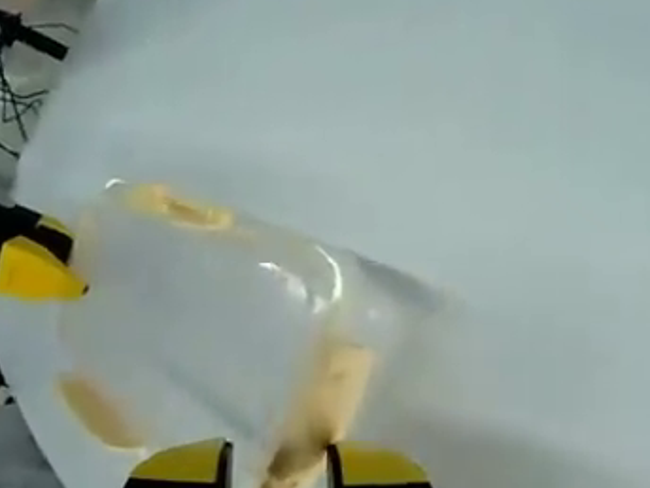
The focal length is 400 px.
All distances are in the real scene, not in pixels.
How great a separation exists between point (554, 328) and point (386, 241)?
89mm

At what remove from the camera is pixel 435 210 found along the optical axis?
0.18m

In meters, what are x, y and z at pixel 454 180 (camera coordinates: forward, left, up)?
(0.181, -0.062, 0.030)

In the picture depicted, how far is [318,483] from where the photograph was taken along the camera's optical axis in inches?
6.89

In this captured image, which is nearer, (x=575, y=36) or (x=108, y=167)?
(x=575, y=36)

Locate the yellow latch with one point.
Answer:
(310, 411)

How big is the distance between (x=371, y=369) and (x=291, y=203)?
0.10 meters

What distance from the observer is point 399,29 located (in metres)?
0.21

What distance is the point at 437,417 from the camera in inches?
6.27

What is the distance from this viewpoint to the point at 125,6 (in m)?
0.45

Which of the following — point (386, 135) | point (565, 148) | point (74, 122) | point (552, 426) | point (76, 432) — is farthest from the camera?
point (74, 122)

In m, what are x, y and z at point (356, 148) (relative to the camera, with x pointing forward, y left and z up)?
(0.211, -0.017, 0.051)

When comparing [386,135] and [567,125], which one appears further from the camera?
[386,135]

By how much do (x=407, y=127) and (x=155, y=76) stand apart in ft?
0.87

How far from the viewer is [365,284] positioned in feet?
0.63

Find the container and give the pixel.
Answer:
(201, 330)

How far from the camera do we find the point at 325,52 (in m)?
0.24

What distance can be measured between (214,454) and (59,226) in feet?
0.64

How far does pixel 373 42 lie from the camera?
8.75 inches
